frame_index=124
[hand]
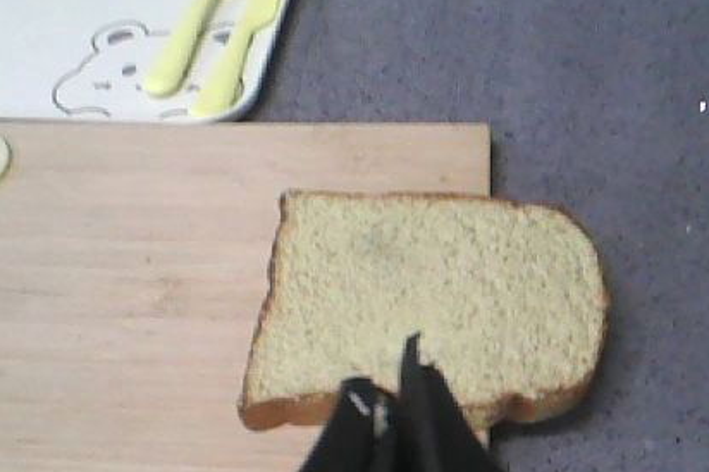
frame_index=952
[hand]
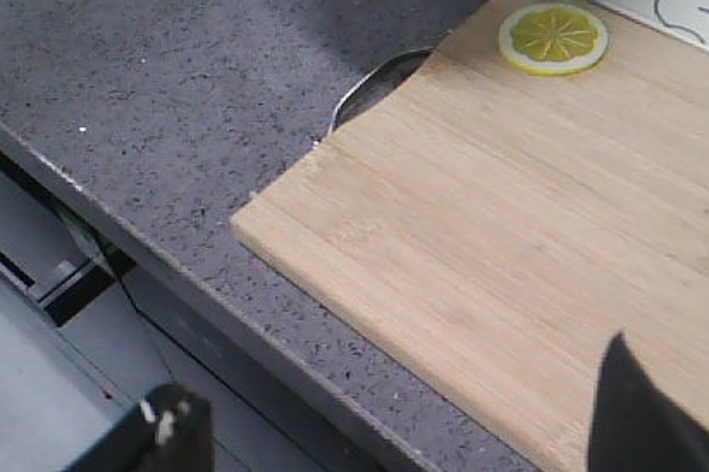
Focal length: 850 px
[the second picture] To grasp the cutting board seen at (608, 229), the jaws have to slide right.
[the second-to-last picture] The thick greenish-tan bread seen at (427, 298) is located 23.0cm from the end effector's fingertips.
